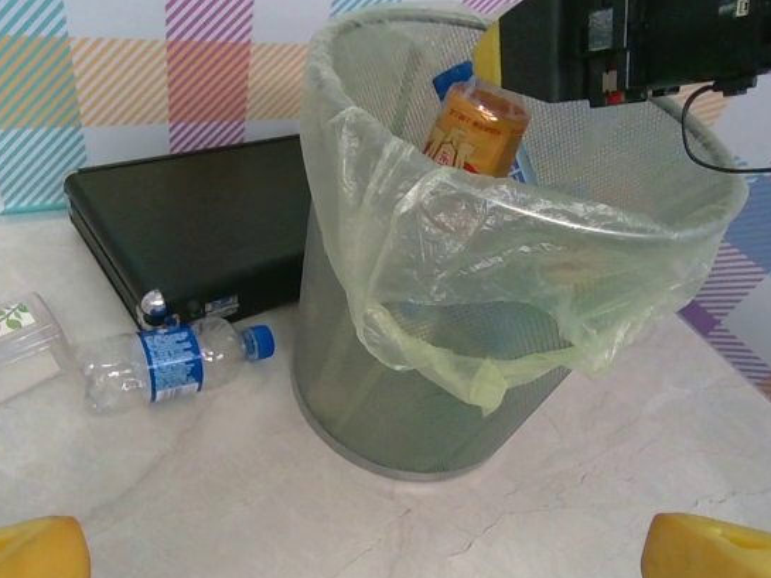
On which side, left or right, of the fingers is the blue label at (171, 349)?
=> left
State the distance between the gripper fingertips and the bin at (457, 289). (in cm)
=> ~18.4 cm
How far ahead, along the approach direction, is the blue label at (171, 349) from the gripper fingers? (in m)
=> ~0.314 m
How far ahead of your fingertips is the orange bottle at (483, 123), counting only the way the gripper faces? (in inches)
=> ~11.3 in
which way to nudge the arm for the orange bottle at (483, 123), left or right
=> right
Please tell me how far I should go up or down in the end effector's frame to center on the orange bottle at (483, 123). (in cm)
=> up: 4.2 cm
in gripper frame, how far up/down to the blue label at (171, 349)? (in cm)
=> down: 12.5 cm
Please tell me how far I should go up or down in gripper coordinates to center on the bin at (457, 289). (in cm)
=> down: 2.2 cm
